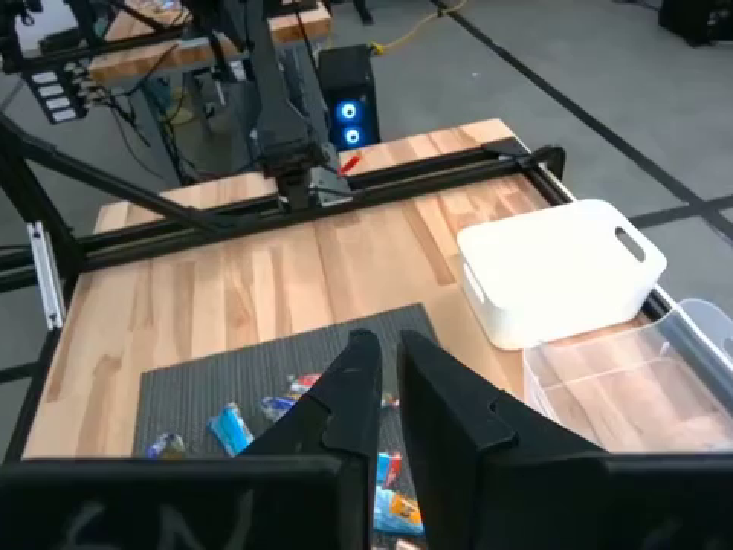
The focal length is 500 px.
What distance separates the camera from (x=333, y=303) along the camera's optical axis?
2.134 ft

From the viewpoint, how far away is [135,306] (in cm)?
68.9

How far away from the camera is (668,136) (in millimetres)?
2379

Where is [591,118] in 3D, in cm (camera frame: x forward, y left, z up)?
(259.2, -116.4, 81.1)

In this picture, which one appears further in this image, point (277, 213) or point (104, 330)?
point (277, 213)

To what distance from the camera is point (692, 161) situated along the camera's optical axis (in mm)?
2217

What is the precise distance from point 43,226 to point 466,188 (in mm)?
632

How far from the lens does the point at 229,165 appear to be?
2480 mm

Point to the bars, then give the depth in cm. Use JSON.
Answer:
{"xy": [238, 428], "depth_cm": 50.7}

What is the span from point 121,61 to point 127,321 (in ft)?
3.819

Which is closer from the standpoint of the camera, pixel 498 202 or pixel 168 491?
pixel 168 491

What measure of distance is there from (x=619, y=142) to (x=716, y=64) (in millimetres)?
1075

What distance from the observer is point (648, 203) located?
2046 millimetres

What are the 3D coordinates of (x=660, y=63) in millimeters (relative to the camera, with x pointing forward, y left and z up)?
(2949, -1730, 1246)

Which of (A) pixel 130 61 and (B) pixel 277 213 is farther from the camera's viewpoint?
(A) pixel 130 61

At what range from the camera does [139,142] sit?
178.2cm

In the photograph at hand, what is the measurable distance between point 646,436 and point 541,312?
14.8 cm

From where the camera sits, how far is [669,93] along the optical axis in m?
2.680
